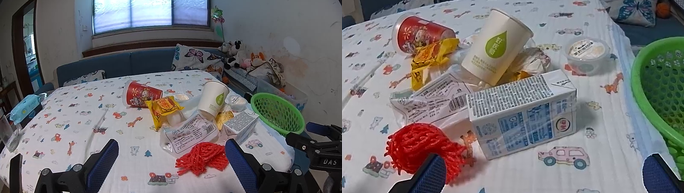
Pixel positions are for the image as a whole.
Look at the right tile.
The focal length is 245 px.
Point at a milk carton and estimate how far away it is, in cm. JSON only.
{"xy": [522, 114], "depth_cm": 23.2}
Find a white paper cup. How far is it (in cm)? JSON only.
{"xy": [497, 51], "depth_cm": 28.5}
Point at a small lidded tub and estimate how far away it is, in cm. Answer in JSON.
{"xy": [588, 52], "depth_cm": 35.1}
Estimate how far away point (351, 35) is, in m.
0.657
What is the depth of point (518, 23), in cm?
28.1
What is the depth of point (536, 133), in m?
0.255
